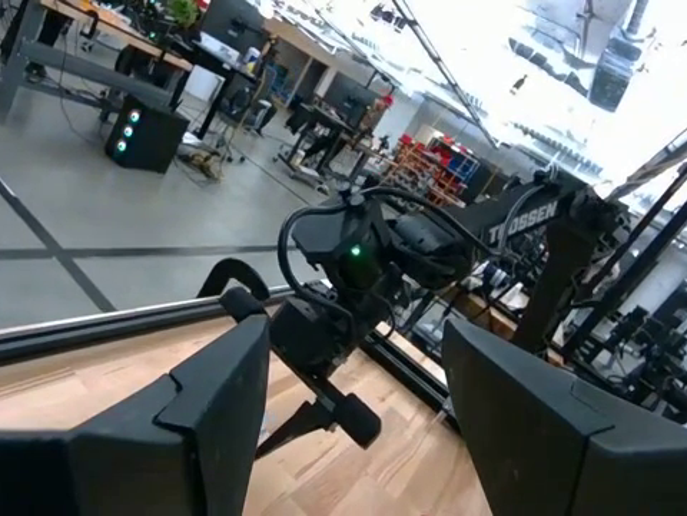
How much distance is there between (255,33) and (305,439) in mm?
4523

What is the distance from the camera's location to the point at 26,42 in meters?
2.94

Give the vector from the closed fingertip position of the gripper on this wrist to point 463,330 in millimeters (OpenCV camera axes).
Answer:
(21, -5, -10)

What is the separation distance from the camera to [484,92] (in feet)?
16.13

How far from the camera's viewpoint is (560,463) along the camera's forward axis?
0.07m

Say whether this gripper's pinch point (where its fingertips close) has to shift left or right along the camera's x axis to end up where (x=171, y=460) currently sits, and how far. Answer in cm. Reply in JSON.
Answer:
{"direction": "left", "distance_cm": 2.4}

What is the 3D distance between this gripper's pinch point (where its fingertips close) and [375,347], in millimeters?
715

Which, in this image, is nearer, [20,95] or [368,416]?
[368,416]

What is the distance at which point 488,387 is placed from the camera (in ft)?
0.28

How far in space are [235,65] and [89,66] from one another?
1.23 m

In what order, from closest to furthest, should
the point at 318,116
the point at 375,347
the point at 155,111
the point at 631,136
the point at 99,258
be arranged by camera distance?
the point at 375,347
the point at 99,258
the point at 155,111
the point at 631,136
the point at 318,116

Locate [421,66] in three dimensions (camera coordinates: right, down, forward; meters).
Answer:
(0.840, -2.075, 5.082)

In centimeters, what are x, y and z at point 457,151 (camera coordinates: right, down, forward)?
(119.9, -113.1, 498.7)

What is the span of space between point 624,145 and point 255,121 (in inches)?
151.44

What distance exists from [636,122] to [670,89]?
457mm

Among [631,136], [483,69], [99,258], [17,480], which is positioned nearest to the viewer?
[17,480]

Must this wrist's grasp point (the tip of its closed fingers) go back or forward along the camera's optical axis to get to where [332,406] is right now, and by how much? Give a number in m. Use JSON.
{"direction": "forward", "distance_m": 0.279}

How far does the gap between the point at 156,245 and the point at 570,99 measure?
4101mm

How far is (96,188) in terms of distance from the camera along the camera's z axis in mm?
2948

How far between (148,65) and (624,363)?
3824 millimetres

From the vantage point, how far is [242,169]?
5142 millimetres

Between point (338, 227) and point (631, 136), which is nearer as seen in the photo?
point (338, 227)

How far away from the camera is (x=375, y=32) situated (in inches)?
200.67

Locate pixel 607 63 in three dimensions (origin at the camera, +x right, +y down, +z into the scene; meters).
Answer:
(2.220, -1.635, 3.998)

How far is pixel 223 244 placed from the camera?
3274 millimetres

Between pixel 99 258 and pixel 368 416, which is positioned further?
pixel 99 258

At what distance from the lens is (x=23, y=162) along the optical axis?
2.71 meters
